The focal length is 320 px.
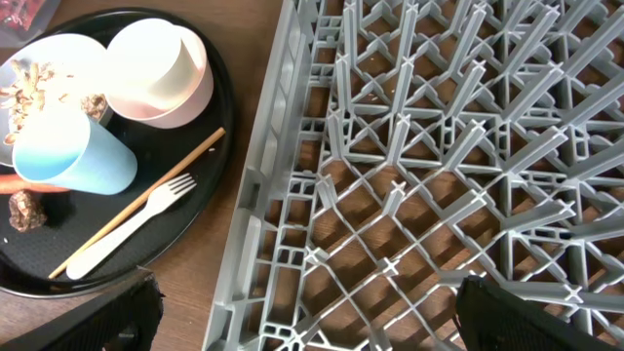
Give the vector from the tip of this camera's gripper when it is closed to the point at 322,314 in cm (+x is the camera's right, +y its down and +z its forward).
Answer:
(1.2, 8.9, 18.6)

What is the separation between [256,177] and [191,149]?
0.498 ft

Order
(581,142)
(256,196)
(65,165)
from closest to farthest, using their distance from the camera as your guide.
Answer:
(256,196) < (581,142) < (65,165)

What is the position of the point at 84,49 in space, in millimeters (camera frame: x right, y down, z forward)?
(-302, -169, 421)

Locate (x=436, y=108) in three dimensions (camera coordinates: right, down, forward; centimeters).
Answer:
(13.1, -6.8, 32.4)

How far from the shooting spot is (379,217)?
0.967 ft

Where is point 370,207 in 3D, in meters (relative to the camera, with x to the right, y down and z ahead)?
(0.060, 0.032, 0.311)

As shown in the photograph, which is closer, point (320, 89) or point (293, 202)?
point (293, 202)

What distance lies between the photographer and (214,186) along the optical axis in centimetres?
32.5

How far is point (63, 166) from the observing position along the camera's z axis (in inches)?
12.81

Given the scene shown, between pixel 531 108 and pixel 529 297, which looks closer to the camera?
pixel 529 297

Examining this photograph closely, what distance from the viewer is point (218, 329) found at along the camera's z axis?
0.212 metres

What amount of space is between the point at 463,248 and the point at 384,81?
185 millimetres

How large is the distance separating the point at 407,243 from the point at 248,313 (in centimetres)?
15.5

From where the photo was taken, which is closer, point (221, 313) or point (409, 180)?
point (221, 313)

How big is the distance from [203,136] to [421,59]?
25.9 cm

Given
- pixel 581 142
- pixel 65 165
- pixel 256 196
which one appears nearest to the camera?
pixel 256 196

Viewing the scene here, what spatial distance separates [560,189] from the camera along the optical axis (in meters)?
0.279

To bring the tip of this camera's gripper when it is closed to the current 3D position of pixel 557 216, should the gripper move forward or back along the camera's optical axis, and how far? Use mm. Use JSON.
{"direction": "forward", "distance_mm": 113}

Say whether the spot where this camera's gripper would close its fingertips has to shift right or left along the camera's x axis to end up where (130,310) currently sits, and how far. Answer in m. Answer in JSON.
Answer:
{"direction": "left", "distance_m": 0.045}

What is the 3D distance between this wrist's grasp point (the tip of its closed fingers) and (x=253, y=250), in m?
0.165

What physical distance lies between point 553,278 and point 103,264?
426 millimetres

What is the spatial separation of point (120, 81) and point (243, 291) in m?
0.233

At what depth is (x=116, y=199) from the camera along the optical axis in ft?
1.159

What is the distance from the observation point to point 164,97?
310mm

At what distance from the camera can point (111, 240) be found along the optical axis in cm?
33.2

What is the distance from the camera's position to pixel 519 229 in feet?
0.842
